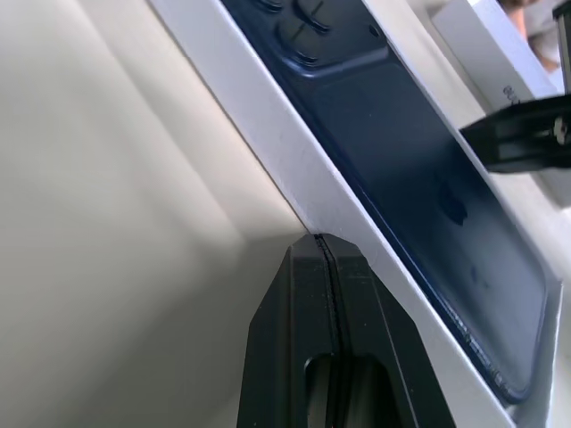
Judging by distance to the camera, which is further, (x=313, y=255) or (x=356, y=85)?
(x=356, y=85)

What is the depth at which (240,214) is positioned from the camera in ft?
0.331

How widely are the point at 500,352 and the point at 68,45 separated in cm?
14.7

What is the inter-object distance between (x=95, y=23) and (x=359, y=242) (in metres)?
0.099

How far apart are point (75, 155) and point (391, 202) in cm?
8.1

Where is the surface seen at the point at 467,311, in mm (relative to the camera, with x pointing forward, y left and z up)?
(97, -50, -27)

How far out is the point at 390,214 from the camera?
94mm

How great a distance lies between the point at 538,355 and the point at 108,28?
171mm

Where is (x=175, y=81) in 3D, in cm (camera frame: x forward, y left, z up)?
(10.5, 3.3, 4.0)

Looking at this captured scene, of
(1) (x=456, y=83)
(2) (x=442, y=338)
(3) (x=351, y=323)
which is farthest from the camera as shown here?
(1) (x=456, y=83)

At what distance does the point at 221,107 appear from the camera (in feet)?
0.365

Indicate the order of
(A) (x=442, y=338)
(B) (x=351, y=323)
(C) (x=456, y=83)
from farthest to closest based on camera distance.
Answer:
(C) (x=456, y=83) → (A) (x=442, y=338) → (B) (x=351, y=323)

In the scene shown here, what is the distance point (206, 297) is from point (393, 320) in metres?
0.045

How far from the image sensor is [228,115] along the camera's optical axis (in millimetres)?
111

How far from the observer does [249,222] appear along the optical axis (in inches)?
3.99

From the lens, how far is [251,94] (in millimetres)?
98

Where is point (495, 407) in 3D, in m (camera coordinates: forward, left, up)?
(0.090, -0.055, -0.050)

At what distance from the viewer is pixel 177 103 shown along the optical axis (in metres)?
0.104

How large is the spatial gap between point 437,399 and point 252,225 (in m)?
0.063

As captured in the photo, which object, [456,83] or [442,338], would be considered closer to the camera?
[442,338]

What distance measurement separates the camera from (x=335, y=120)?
0.324 ft

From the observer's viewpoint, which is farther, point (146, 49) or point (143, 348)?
point (146, 49)

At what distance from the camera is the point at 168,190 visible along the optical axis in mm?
92
